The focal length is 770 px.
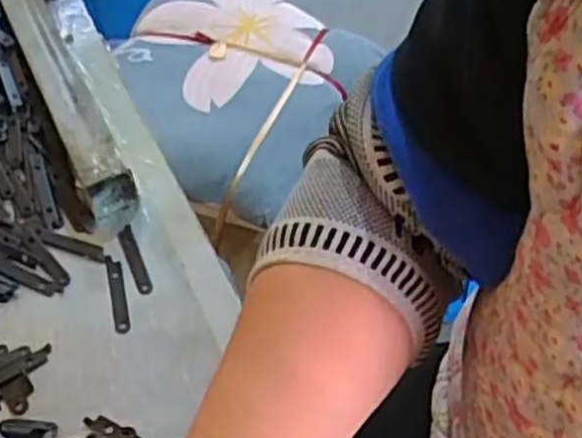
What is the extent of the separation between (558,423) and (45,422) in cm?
25.7

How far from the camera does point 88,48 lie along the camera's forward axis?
59.4cm

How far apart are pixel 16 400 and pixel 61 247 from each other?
10.3 centimetres

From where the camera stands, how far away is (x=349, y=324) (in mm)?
335

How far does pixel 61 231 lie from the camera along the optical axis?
0.48m

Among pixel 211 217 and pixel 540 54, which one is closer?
pixel 540 54

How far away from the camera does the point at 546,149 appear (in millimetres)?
245

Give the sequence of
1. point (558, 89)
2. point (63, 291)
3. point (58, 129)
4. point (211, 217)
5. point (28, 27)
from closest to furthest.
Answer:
point (558, 89), point (63, 291), point (58, 129), point (28, 27), point (211, 217)

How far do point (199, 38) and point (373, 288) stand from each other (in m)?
0.73

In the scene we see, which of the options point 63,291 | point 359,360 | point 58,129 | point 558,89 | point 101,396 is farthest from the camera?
point 58,129

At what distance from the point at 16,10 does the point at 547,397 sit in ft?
1.61

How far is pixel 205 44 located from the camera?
98.9cm

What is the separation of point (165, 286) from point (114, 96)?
17.5cm

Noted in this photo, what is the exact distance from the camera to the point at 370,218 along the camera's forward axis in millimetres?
348

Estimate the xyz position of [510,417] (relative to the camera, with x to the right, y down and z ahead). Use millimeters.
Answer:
(91, 82, 311)

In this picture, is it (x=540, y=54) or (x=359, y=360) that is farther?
(x=359, y=360)

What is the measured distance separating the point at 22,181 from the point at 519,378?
0.35m

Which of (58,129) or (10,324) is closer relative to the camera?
(10,324)

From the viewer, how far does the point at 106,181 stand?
1.566 ft

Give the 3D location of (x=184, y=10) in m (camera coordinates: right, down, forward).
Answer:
(-0.139, -0.273, 1.032)

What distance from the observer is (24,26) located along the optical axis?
58.1 centimetres

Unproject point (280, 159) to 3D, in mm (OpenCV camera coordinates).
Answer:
(-12, -68, 889)

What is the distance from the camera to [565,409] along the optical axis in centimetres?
27.5
